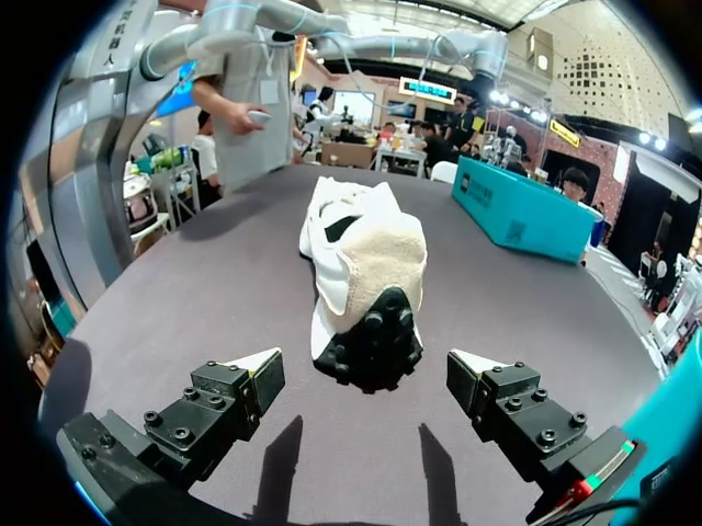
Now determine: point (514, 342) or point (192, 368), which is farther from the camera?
It would be point (514, 342).
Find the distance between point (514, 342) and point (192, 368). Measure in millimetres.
Approximately 321 mm.
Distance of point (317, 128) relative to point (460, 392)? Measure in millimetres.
3531 mm
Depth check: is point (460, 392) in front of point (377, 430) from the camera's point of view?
yes
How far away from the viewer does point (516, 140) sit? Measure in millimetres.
I'd say 3800 mm.
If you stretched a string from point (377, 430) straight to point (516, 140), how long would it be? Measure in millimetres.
My estimate is 5818 mm.
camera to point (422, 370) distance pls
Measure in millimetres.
Depth: 179 mm.
